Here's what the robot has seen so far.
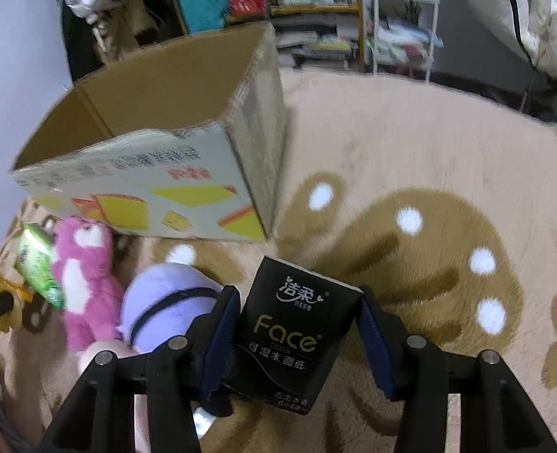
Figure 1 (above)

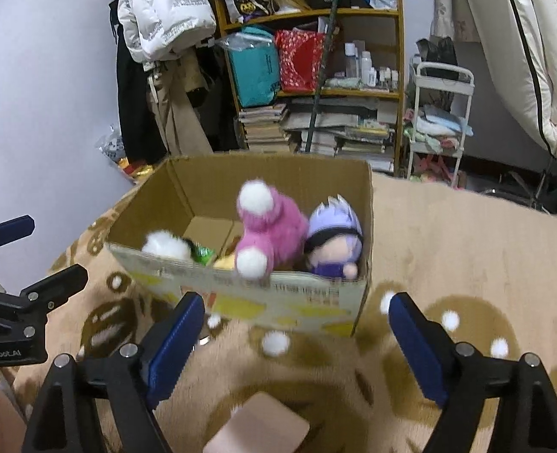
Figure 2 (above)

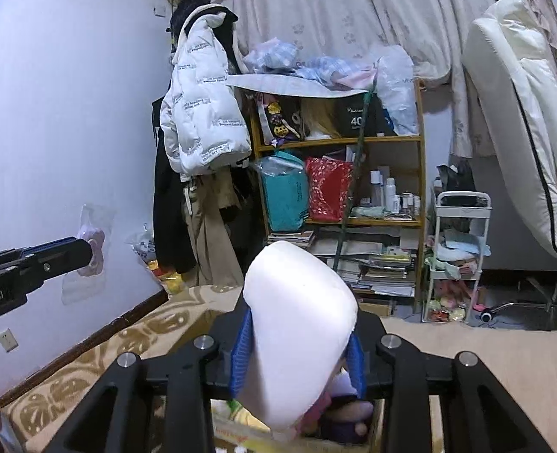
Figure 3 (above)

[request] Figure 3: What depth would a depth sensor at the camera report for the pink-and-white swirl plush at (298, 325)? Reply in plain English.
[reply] About 3.5 in from the camera.
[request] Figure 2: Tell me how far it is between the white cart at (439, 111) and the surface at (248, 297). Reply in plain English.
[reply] Around 39.1 in, point to point.
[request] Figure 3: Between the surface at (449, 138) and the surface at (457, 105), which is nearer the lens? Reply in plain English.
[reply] The surface at (457, 105), by the look of it.
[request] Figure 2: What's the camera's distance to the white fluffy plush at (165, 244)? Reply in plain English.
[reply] Around 9.5 in.
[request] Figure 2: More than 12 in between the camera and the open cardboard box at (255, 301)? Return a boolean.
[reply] False
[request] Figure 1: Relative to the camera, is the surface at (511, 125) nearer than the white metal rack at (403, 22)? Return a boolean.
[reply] True
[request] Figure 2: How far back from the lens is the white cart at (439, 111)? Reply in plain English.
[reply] 31.3 in or so.
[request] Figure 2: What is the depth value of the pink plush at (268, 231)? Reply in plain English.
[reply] 6.9 in, roughly.
